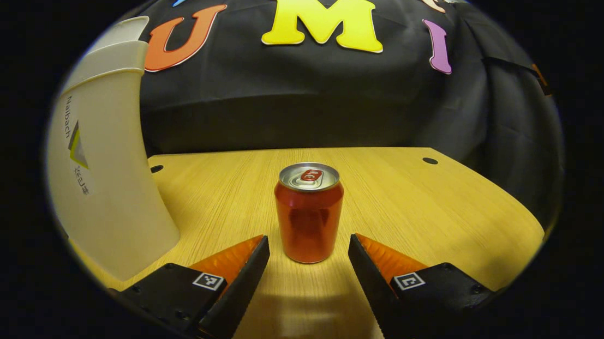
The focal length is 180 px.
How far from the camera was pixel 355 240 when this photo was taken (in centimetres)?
13.2

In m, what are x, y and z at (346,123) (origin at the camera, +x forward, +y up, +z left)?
(0.484, 0.152, -0.130)

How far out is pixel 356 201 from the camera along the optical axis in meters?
0.286

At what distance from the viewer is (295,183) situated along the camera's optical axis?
14.5 cm

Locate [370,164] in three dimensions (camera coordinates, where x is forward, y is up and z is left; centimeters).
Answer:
(41.8, 1.4, -17.4)

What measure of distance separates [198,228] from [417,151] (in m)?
0.656

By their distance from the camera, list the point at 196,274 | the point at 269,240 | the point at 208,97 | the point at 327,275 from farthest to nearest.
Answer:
the point at 208,97 > the point at 269,240 > the point at 327,275 > the point at 196,274

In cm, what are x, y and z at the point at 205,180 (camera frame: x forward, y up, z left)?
(36.1, -2.8, 22.3)

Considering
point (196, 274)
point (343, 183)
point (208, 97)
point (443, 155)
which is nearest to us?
point (196, 274)

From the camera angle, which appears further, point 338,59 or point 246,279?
point 338,59

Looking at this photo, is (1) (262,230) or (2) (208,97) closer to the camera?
(1) (262,230)

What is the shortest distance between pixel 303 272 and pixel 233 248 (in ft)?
0.313

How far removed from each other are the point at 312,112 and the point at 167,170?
1.530 ft

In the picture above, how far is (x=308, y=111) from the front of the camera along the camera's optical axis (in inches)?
18.11

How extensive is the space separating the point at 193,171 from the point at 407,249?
19.51 inches

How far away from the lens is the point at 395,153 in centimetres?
49.2

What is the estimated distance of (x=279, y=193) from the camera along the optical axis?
5.92 inches

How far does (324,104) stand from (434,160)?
1.346 ft

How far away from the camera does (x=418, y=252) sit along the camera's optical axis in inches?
6.74

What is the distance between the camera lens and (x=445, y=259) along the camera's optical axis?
0.144 m

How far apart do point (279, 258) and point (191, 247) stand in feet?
0.422

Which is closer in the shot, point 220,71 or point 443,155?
point 220,71

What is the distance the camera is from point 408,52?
35.9cm
